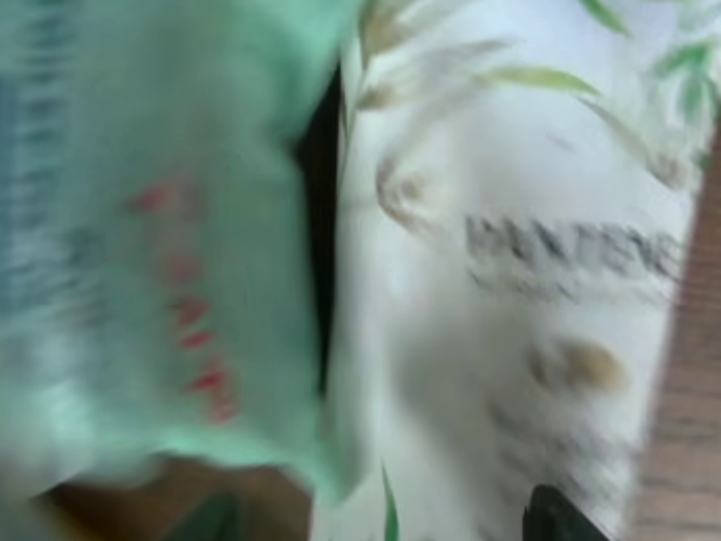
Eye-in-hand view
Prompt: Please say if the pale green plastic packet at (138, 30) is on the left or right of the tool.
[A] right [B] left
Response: B

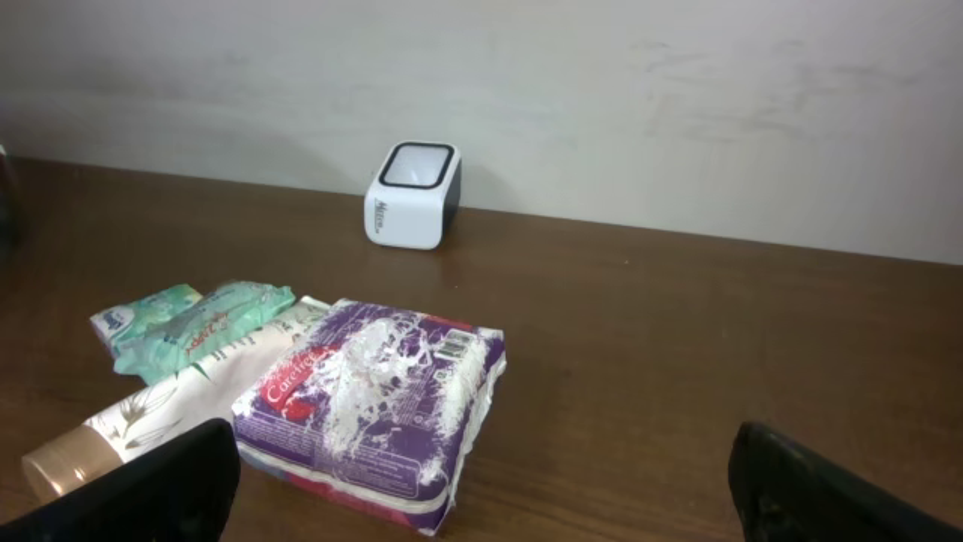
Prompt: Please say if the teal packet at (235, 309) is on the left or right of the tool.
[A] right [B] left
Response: B

